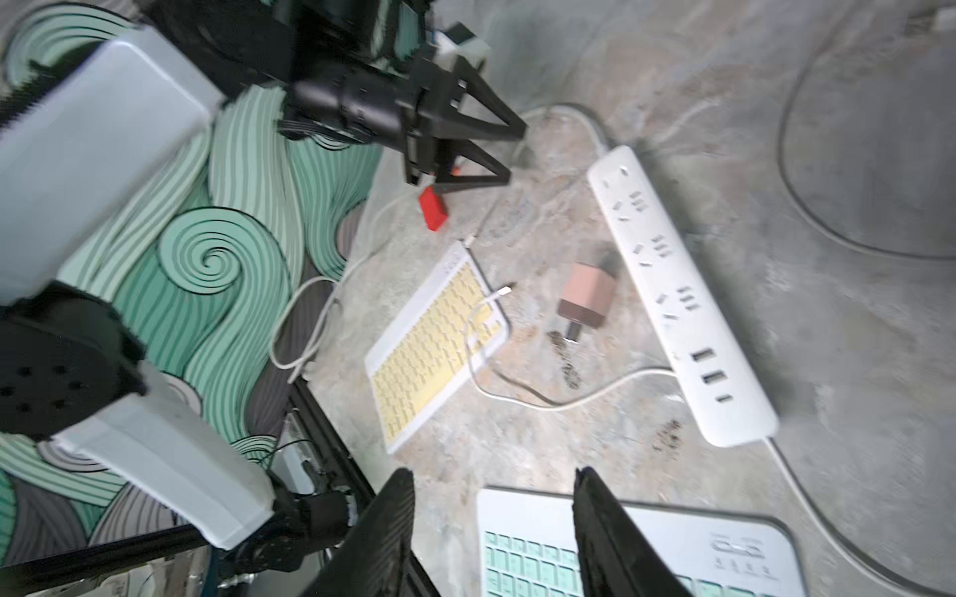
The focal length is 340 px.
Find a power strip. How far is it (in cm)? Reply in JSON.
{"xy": [725, 396], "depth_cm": 20.6}
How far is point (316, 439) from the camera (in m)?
0.586
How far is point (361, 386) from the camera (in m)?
0.527
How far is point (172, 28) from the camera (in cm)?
22.0
